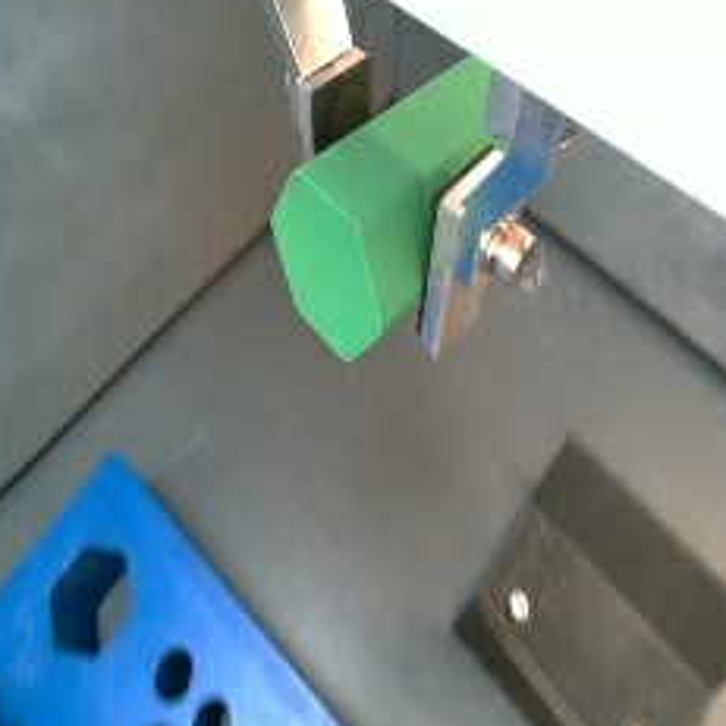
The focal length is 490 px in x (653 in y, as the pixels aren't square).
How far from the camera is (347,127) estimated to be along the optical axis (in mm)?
142

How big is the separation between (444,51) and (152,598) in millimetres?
376

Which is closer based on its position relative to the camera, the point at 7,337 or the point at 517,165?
the point at 517,165

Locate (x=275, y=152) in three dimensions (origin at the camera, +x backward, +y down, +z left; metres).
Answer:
(-0.387, -0.125, 0.069)

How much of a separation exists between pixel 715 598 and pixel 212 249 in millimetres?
356

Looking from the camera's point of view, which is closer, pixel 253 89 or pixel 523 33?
pixel 523 33

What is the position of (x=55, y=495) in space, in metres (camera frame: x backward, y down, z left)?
(-0.319, 0.066, 0.204)

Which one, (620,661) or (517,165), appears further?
(620,661)

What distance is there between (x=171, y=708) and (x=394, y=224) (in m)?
0.209

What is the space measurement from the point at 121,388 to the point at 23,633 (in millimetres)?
138

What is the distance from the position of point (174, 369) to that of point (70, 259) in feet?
0.281

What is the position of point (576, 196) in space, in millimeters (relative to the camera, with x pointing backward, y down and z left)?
(-372, -94, -161)

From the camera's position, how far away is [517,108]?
9.7 cm

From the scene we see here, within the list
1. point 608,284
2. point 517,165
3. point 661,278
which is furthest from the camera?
point 608,284

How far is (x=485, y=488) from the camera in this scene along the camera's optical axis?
12.50 inches

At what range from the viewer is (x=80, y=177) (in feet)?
1.044

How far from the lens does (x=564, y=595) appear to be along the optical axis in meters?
0.286

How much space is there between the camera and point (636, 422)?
1.092 ft

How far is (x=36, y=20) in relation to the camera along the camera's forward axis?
29.7cm

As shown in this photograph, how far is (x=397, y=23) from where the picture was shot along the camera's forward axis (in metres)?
0.433

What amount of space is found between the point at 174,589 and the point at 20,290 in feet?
0.596

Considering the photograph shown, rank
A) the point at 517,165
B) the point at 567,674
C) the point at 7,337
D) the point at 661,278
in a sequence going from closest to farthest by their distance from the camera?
the point at 517,165 → the point at 567,674 → the point at 7,337 → the point at 661,278

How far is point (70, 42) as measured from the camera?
0.307 m
